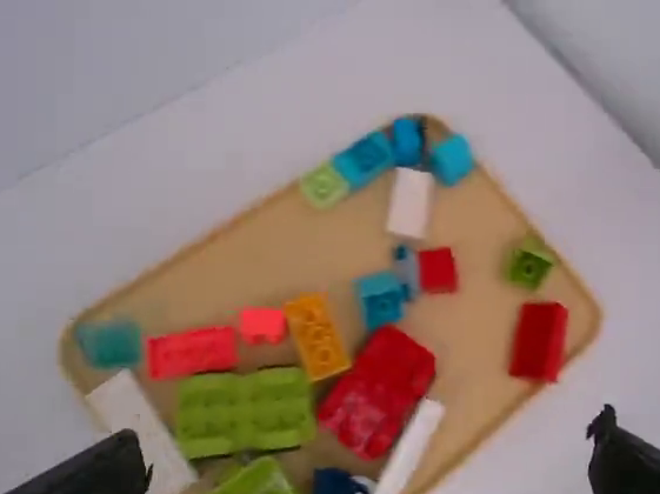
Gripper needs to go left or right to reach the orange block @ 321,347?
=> left
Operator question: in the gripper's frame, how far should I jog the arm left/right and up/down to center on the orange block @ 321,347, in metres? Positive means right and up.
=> -0.034, -0.122
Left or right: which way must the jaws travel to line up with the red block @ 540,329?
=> right
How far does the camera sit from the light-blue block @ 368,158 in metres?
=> 0.403
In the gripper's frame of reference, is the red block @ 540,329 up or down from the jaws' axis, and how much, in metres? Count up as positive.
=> -0.122
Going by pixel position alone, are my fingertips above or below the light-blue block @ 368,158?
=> below
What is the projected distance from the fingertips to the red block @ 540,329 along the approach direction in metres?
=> 0.248
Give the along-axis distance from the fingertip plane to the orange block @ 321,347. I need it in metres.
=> 0.223
